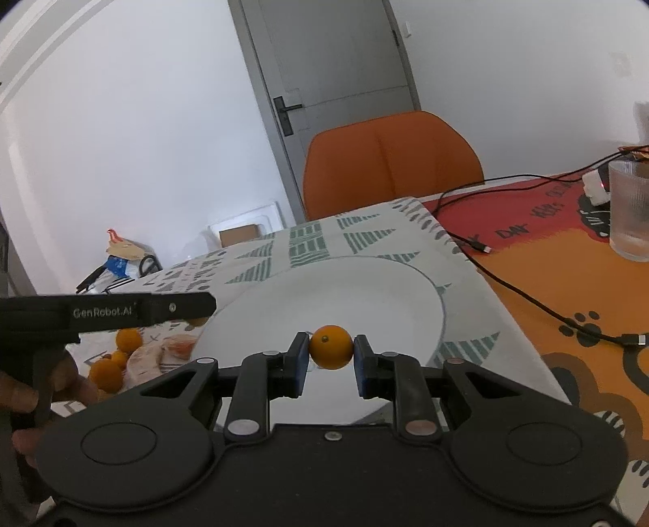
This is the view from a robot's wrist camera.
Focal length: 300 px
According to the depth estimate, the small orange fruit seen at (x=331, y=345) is 13 centimetres from the camera.
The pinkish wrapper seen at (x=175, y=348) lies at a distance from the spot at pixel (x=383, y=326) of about 22 centimetres.
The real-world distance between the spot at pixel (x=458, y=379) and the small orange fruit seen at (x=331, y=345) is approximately 6 centimetres.
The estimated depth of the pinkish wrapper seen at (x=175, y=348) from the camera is 29 centimetres.
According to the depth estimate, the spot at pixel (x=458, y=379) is 8 centimetres from the camera.
